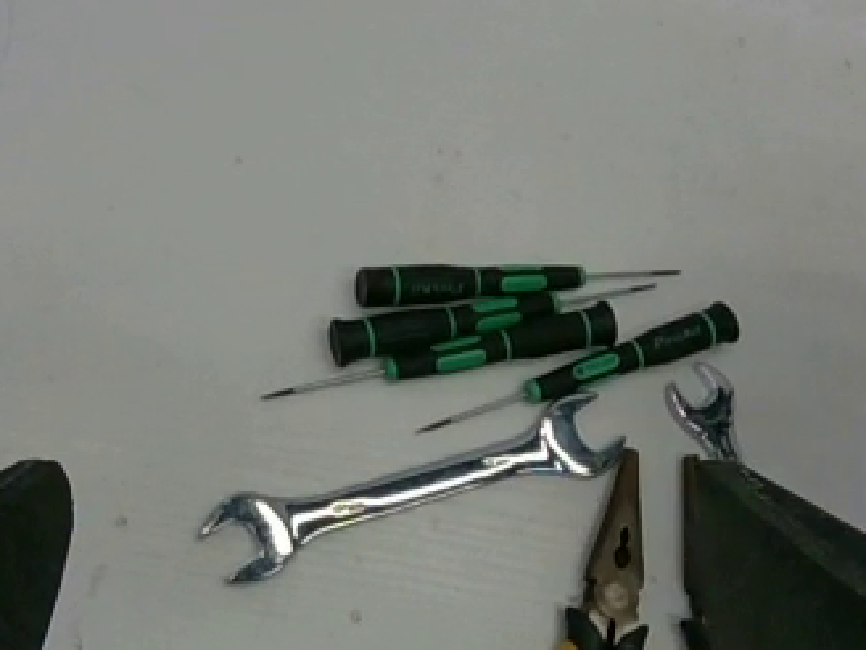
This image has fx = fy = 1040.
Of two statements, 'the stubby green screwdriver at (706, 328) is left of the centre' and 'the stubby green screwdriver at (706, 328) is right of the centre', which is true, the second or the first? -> The second.
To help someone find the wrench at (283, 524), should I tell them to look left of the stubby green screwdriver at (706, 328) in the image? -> Yes.
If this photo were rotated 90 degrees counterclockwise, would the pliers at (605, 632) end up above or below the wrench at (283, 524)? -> Above.
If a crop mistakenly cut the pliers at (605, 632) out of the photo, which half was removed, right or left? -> Right.
